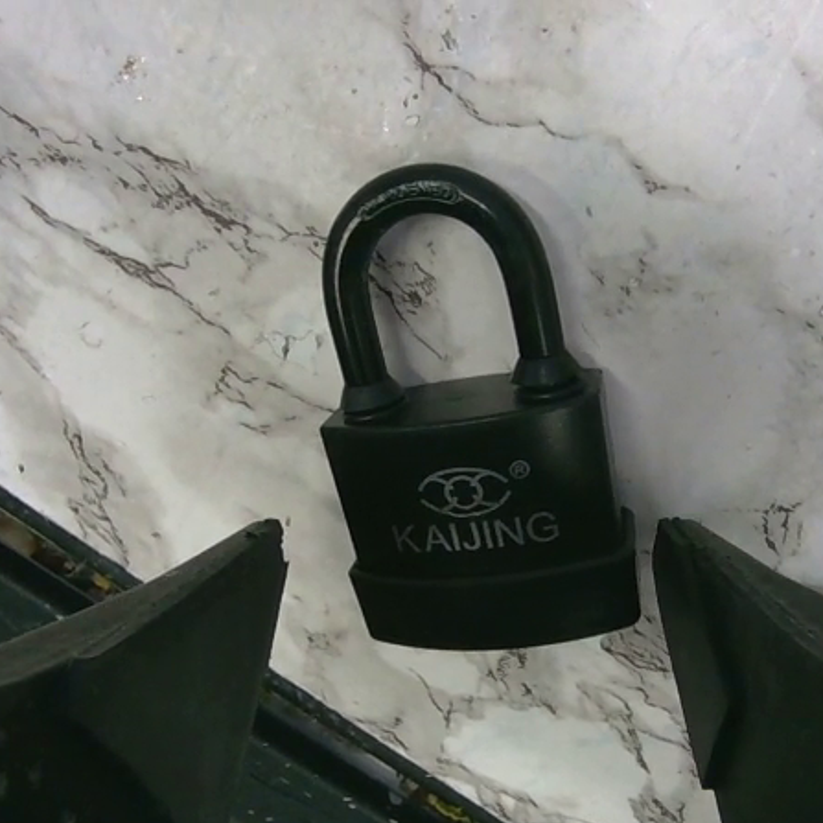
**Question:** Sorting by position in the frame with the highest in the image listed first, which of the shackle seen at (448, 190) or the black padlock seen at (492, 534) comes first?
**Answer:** The shackle.

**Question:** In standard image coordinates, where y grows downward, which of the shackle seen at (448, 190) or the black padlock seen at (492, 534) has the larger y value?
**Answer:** The black padlock.

